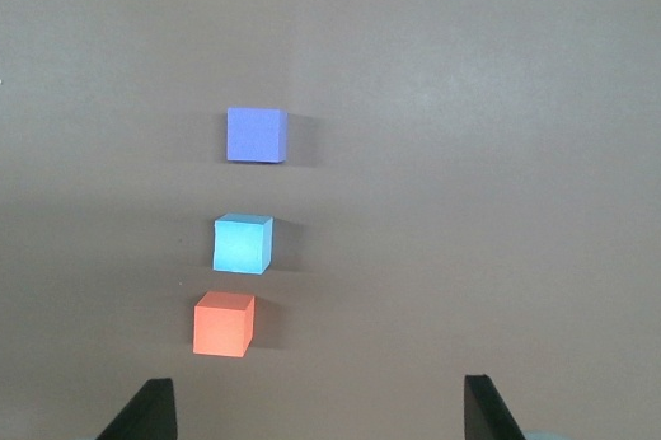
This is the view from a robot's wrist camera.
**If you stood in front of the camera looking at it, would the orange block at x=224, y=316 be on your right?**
yes

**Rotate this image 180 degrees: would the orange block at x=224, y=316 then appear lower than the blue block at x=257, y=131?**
no

